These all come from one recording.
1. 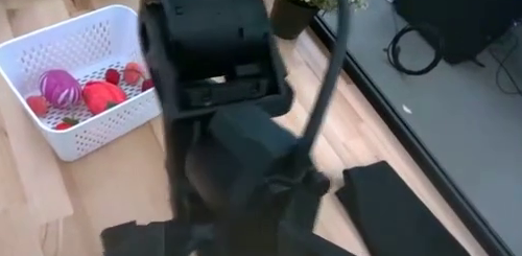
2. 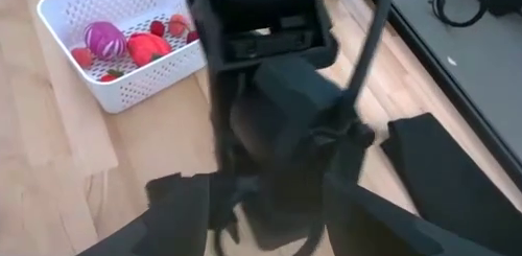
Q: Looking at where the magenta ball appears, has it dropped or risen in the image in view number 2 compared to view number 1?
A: Risen
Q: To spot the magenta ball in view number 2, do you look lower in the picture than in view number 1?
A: No
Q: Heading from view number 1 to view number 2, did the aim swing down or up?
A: Down
